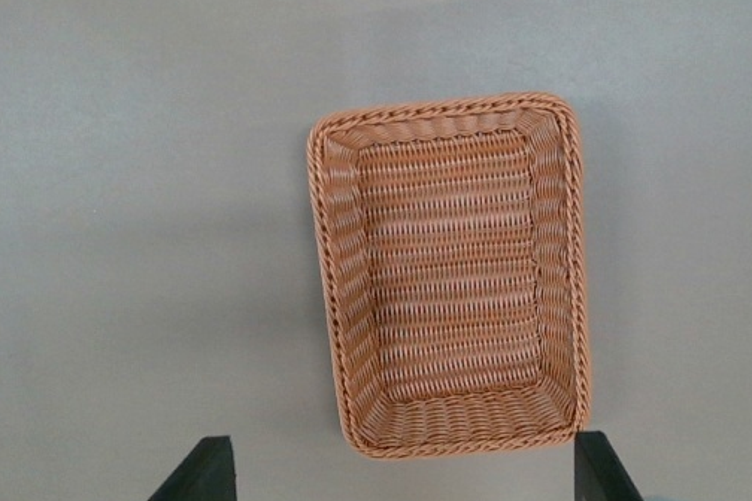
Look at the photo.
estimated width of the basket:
24.3 cm.
